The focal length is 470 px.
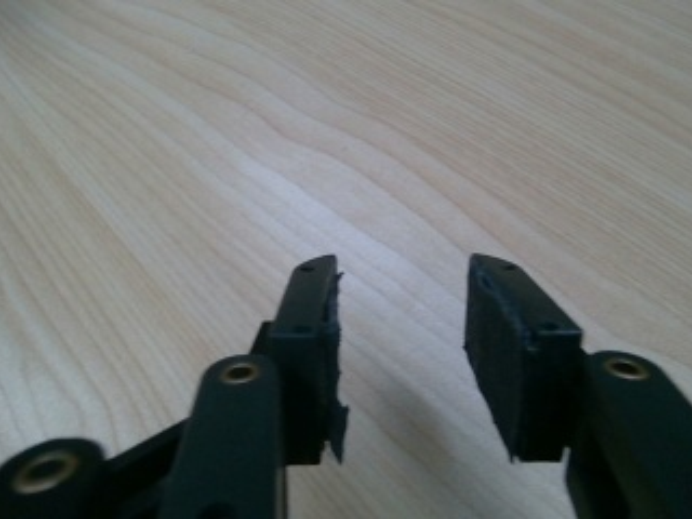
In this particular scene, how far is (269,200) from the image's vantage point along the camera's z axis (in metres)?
0.164

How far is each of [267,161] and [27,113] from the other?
100 millimetres

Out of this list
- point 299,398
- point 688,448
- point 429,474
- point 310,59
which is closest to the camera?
point 688,448

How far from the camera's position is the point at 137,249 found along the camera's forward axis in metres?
0.154

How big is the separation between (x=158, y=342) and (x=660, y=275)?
0.517ft

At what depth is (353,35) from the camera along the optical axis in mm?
213

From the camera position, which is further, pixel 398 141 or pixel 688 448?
pixel 398 141

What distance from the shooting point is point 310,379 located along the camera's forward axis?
0.073 meters

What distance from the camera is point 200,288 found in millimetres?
147

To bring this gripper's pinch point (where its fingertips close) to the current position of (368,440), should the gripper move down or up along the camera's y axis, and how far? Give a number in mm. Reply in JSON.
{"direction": "down", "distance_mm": 39}

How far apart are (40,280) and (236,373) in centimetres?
11.2

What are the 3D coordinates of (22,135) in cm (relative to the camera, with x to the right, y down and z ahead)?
(-12.3, -4.7, 18.1)

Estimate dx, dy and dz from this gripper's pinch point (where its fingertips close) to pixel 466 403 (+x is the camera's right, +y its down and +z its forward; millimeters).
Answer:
(20, 31, 16)

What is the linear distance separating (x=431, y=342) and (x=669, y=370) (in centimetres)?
6.9

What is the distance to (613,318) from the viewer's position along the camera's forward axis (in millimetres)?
140

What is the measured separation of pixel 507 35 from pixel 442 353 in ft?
0.526

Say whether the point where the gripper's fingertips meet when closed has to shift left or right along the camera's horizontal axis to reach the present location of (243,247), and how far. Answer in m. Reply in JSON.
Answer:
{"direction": "left", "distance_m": 0.046}

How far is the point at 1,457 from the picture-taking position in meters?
0.122

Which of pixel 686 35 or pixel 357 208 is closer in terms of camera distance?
pixel 357 208

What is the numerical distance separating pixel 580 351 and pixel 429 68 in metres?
0.163

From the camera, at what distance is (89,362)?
0.443ft

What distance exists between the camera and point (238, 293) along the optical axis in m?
0.146

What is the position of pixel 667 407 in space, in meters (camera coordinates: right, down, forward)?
(0.042, 0.019, 0.059)

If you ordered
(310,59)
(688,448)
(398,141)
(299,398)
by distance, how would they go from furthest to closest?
(310,59), (398,141), (299,398), (688,448)

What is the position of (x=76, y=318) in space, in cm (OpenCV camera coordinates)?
(-8.0, 1.8, 14.2)

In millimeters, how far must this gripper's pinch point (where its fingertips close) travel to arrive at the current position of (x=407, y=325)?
30

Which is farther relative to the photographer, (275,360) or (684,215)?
(684,215)
